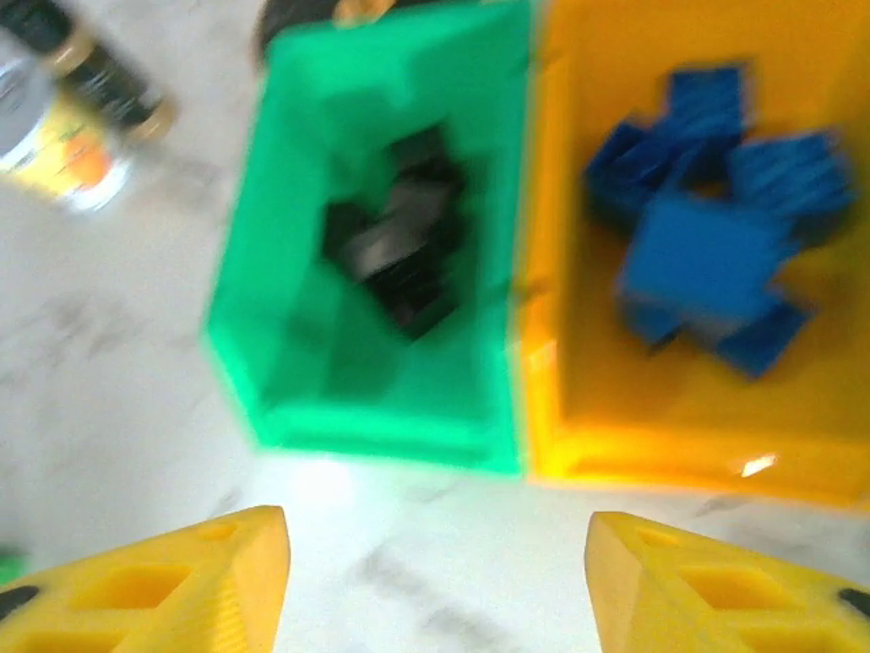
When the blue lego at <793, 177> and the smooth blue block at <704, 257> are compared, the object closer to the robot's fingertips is the smooth blue block.
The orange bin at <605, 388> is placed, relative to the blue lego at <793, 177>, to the left in this shot.
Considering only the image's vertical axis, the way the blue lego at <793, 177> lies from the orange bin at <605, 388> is up.
